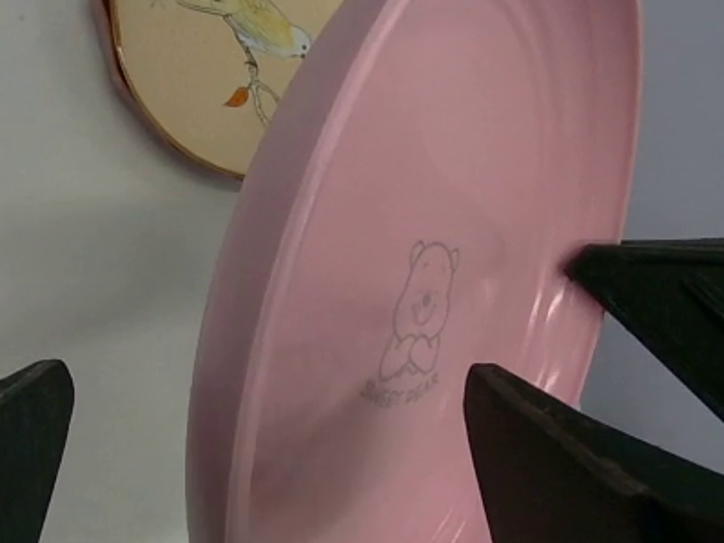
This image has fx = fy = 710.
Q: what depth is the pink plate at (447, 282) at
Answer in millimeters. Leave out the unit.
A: 191
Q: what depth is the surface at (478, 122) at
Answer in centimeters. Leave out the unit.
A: 18.0
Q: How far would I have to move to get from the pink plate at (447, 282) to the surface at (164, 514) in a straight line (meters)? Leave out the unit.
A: 0.288
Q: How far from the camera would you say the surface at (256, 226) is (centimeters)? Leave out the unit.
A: 9.8
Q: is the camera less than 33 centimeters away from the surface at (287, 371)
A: yes
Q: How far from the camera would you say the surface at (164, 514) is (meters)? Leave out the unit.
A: 0.402
